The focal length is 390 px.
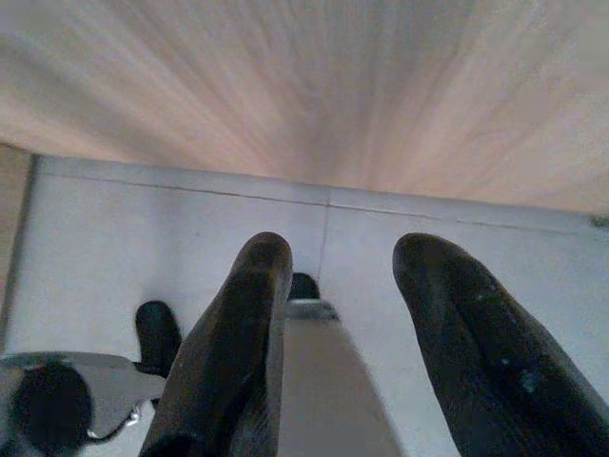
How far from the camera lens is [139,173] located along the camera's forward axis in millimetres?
661

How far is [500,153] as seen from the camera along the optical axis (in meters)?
0.31

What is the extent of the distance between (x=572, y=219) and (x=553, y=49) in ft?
1.71

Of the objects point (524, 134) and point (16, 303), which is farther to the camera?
point (16, 303)

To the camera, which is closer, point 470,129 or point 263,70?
point 263,70

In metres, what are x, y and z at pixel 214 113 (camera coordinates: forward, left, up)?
(0.303, 0.071, 0.087)

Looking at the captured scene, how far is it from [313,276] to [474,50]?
0.49 meters

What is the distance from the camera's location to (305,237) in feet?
2.08

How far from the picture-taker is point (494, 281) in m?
0.07

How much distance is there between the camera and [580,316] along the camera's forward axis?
22.98 inches

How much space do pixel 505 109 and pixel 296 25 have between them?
139 millimetres

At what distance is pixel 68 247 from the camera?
2.216 feet

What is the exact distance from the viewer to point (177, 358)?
0.07m

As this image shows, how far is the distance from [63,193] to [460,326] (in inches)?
30.22

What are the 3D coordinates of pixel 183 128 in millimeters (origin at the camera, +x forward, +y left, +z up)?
(355, 113, 89)

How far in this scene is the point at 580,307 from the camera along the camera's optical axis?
1.916 ft

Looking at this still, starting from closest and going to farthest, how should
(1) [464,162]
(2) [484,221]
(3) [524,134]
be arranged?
(3) [524,134]
(1) [464,162]
(2) [484,221]

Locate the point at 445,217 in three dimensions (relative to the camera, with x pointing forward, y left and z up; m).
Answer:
(0.604, -0.228, 0.009)

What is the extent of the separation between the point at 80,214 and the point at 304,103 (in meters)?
0.58

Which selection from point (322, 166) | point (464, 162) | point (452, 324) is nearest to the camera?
point (452, 324)

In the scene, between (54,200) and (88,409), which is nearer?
(88,409)

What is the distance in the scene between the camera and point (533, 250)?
59.1 cm

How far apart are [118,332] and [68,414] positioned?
0.34 meters
